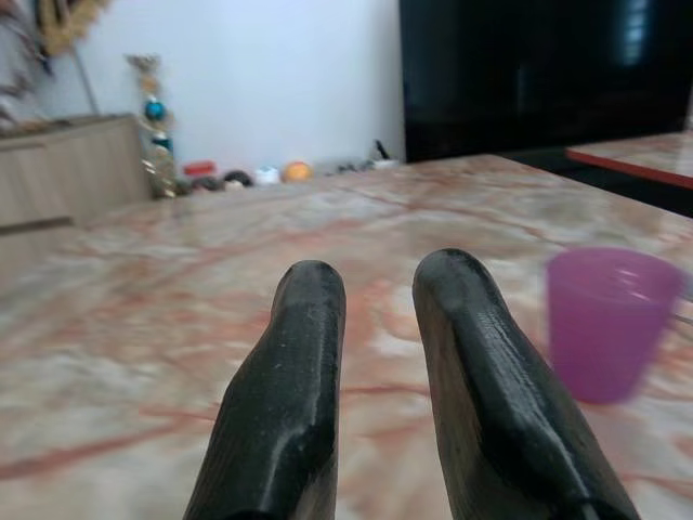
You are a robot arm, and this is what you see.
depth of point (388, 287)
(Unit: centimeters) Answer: It's roughly 45.9 centimeters from the lens.
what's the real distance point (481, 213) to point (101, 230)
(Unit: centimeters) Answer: About 66.1 centimeters, straight-line.
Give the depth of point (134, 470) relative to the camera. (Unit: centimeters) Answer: 27.2 centimeters or so.
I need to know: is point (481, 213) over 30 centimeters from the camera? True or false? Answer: true
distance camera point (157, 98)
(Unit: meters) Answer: I'd say 1.399 meters.
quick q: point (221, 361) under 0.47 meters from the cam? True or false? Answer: true
